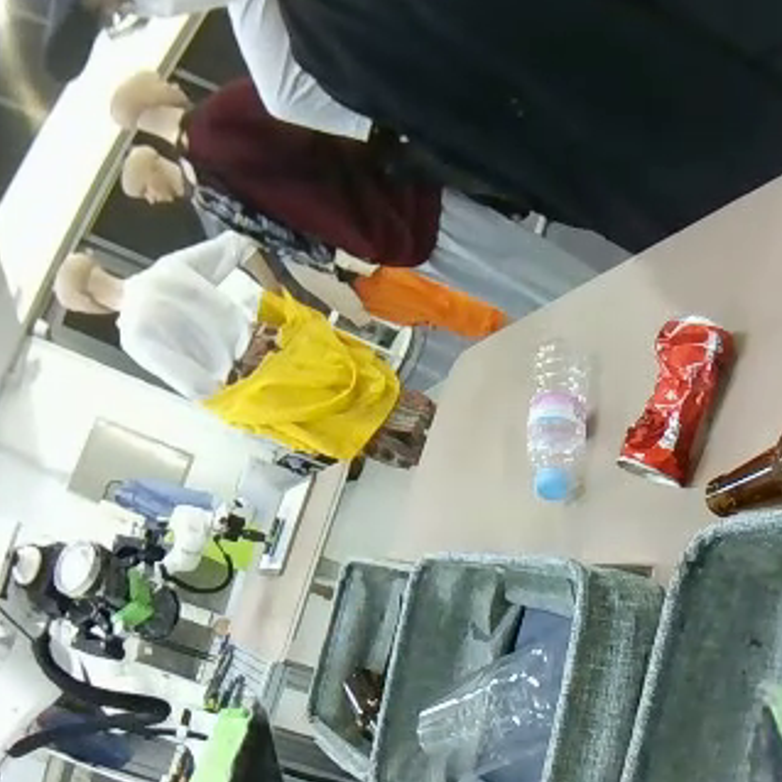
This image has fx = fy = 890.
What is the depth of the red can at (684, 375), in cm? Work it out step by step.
True size: about 12.7 cm
Opposite edges: (650, 479), (704, 318)
Size in the image = sqrt((704 - 650)^2 + (479 - 318)^2) = 170 px
Depth = focal length * true size / size in the image = 890 * 12.7 / 170 = 66.5 cm
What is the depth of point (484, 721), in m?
0.663
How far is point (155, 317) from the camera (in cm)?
240.4
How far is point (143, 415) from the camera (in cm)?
586.2
